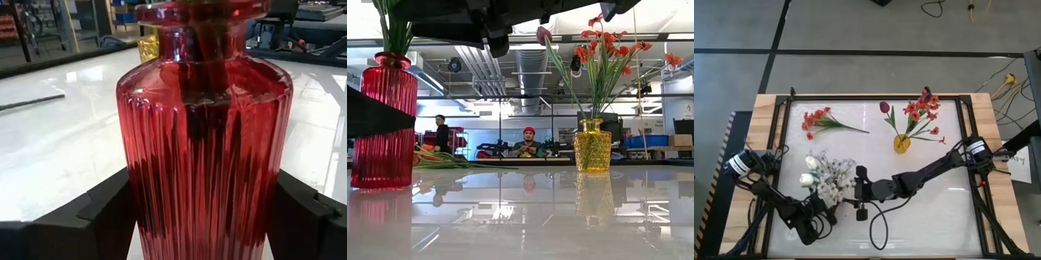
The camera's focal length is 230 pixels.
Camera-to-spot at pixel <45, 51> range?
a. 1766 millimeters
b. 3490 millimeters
b
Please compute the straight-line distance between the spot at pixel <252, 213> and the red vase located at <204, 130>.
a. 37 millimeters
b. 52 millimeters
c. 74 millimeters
a
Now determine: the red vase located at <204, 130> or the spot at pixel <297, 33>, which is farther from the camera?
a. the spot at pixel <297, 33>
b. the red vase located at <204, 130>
a
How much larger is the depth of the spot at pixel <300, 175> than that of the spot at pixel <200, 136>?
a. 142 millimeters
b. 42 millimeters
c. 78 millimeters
a
